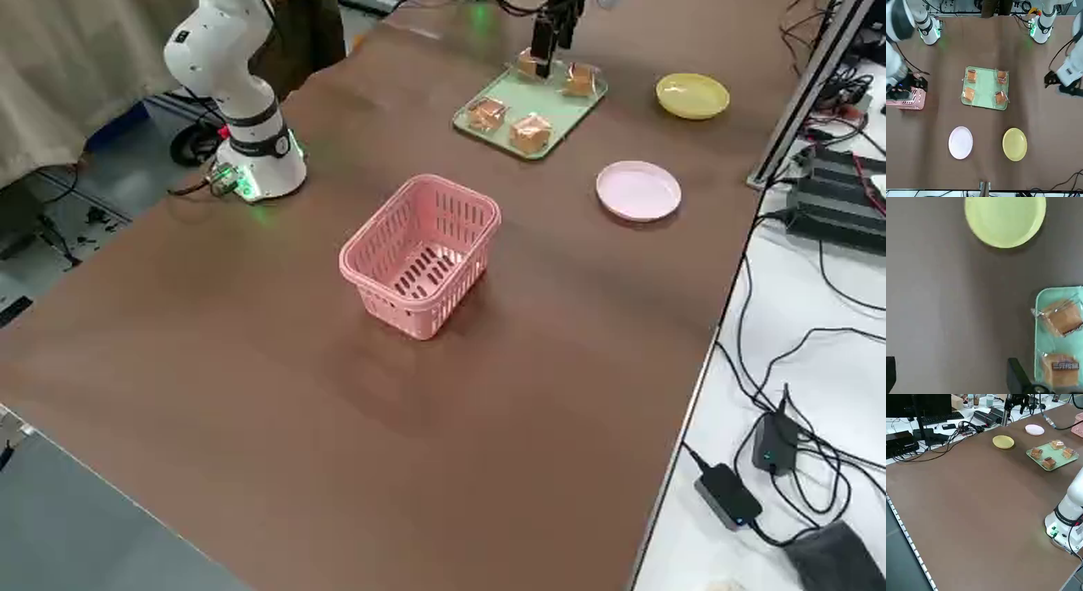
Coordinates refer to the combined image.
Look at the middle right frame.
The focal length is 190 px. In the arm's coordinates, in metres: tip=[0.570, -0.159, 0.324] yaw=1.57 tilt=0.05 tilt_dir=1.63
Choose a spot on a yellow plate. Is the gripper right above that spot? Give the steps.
Yellow plate: pixel (1005, 210)
Spot straight below the gripper: (955, 302)
Gap right in the image ≈ 0.122 m
Gap up in the image ≈ 0.220 m
Image right, in the arm's axes = (cos(yaw), sin(yaw)) = (cos(1.57), sin(1.57)) = (0.001, 1.000)
Image up, in the arm's axes = (-sin(yaw), cos(yaw)) = (-1.000, 0.001)
Move = gap right · image right + gap up · image up = 0.122 · (0.001, 1.000) + 0.220 · (-1.000, 0.001) = (-0.220, 0.122) m
Goal = tip + move = (0.570, -0.159) + (-0.220, 0.122) = (0.350, -0.037) m
Length of the move = √((-0.220)² + 0.122²) = 0.252 m
Lined up (within 0.02 m)? 0.252 ≥ 0.02, so no
